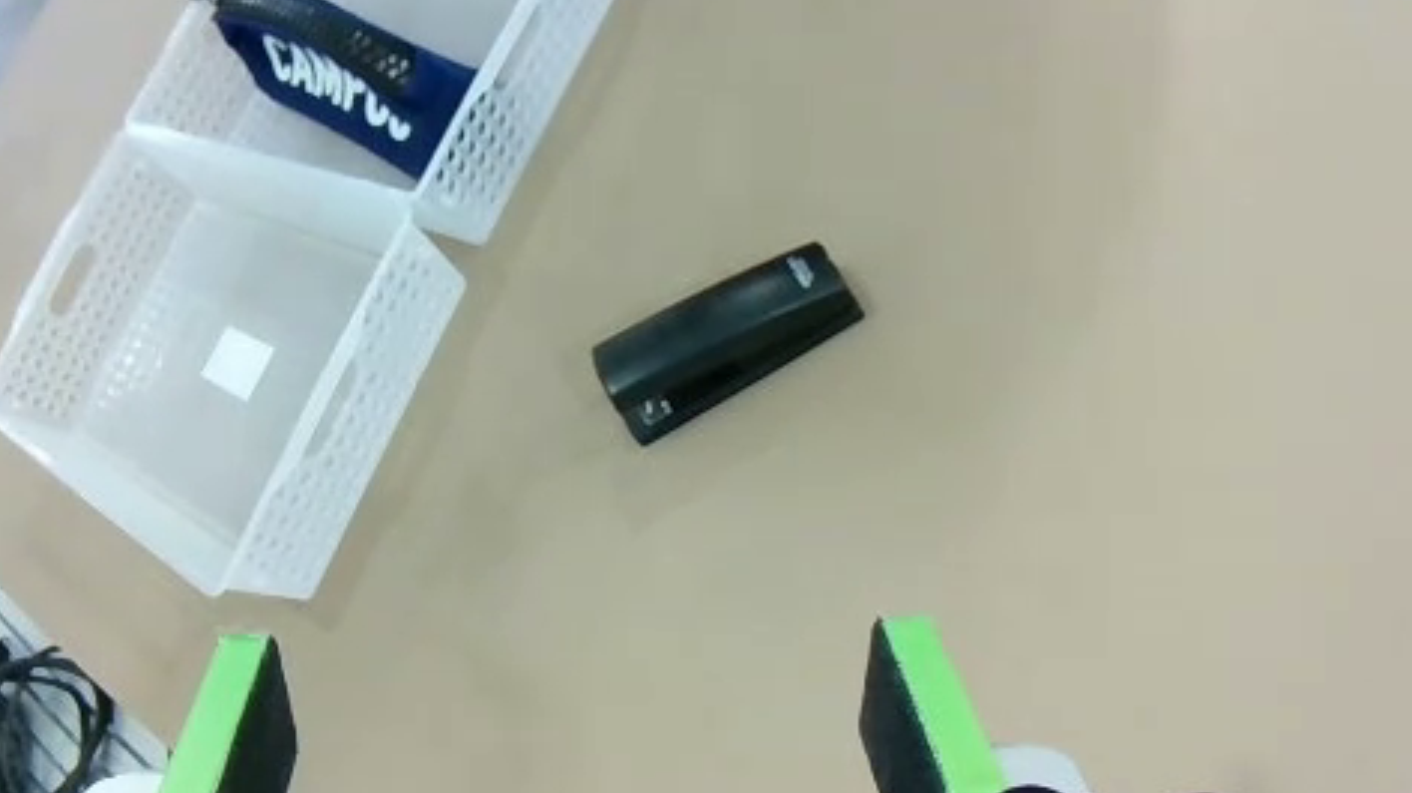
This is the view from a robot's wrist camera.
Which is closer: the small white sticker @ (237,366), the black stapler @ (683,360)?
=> That would be the black stapler.
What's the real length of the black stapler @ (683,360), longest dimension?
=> Looks like 4.3 inches.
